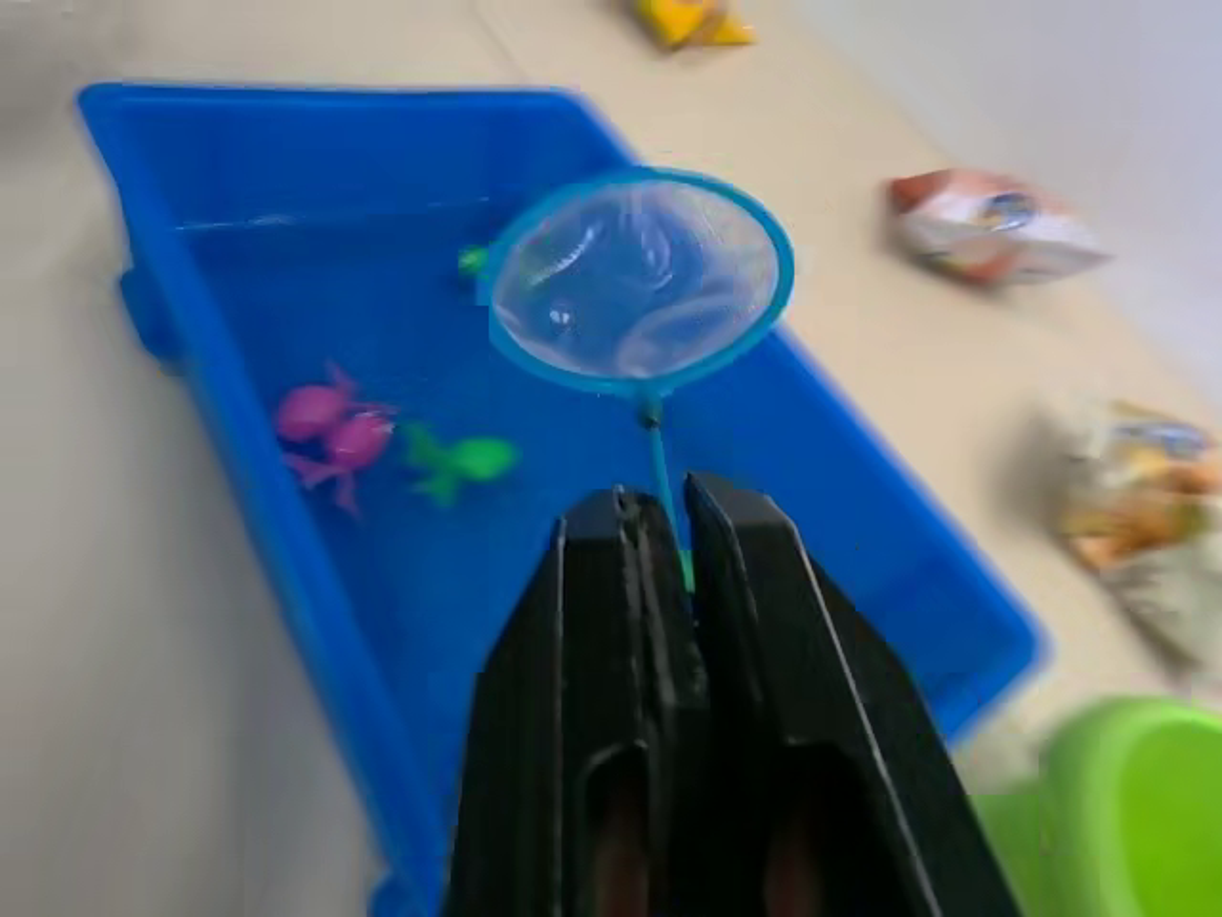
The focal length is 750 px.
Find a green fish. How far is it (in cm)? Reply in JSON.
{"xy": [478, 459], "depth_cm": 24.5}
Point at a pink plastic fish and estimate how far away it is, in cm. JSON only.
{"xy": [354, 444], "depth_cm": 23.3}
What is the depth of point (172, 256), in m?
0.215
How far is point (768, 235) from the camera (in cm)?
18.2
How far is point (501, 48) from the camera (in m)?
0.485
